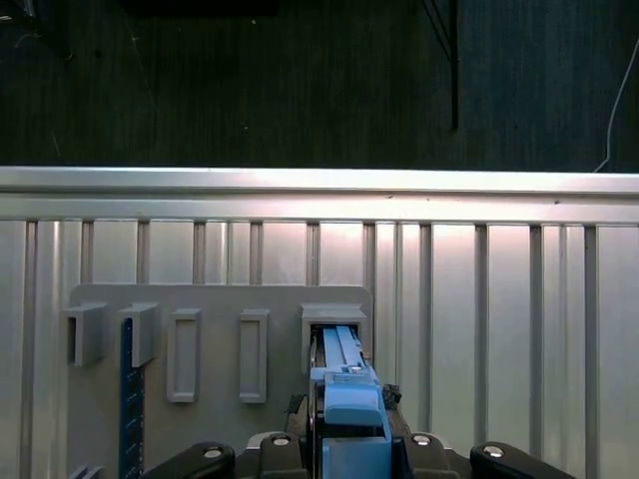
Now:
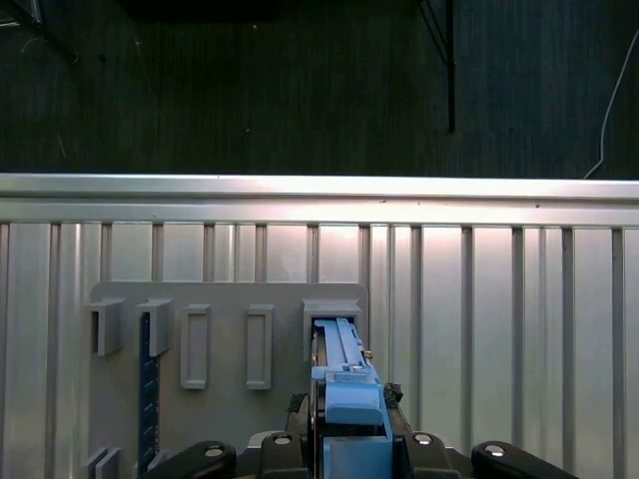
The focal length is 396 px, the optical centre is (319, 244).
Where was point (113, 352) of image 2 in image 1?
[92, 362]
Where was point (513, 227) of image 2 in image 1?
[531, 224]
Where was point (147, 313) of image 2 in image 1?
[129, 319]
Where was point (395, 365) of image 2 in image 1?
[403, 373]
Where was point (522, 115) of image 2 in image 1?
[527, 112]
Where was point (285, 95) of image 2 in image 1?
[284, 92]
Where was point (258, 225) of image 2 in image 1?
[253, 222]
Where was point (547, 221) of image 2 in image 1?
[568, 218]
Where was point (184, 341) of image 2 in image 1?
[171, 350]
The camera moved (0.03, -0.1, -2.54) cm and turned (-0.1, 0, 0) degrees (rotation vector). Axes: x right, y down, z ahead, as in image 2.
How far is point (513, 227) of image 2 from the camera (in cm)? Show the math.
Match in image 1: (531, 224)
Lens distortion: small
Corrected for the turn = (531, 224) rotated by (0.1, 0, 0) degrees = (531, 223)
Parallax in x = 531 - 513 = 18 px
Pixels from centre = 531 - 319 = 212 px
Depth = (focal length × move right - pixels from centre × move ahead) / parallax = (396 × 0.03 - 212 × (-2.54)) / 18 = (11.88 - (-538.48)) / 18 = 550.36 / 18 = 30.6 cm
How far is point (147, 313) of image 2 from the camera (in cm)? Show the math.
Match in image 1: (129, 319)
Lens distortion: small
Corrected for the turn = (129, 319) rotated by (0.1, 0, 0) degrees = (129, 318)
Parallax in x = 129 - 147 = -18 px
Pixels from centre = 129 - 319 = -190 px
Depth = (focal length × move right - pixels from centre × move ahead) / parallax = (396 × 0.03 - (-190) × (-2.54)) / (-18) = (11.88 - 482.6) / (-18) = -470.72 / (-18) = 26.2 cm
